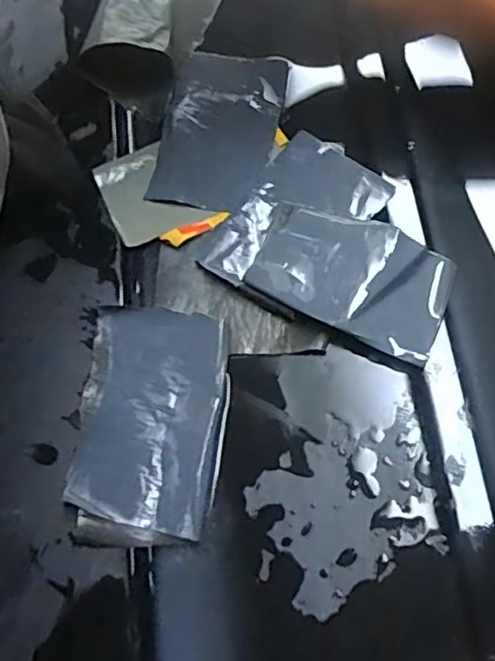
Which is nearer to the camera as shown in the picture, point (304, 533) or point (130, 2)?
point (304, 533)

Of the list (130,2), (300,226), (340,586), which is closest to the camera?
(340,586)

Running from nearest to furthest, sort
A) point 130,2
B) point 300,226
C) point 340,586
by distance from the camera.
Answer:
point 340,586
point 300,226
point 130,2

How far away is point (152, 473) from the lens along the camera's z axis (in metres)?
0.35

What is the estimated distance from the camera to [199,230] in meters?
0.38

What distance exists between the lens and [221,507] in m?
0.34

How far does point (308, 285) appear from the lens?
0.34 meters

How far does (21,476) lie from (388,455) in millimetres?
201

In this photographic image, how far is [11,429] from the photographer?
0.38 meters

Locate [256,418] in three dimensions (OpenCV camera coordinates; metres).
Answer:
(0.007, 0.048, 0.352)

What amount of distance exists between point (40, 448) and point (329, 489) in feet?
0.53

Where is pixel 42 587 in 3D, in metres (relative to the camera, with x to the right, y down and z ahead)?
(-0.100, 0.127, 0.344)

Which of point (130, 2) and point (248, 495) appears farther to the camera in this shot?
point (130, 2)

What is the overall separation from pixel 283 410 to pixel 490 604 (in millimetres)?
143

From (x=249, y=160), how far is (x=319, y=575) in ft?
0.81

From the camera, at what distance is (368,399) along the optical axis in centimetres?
34.4

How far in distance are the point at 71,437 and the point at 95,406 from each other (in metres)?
0.02

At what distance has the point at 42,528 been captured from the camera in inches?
13.85

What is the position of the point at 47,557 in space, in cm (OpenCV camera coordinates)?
(-10.0, 11.4, 34.7)

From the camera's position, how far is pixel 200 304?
0.37 meters

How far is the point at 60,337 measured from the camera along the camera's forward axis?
381mm

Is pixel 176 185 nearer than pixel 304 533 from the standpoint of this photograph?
No
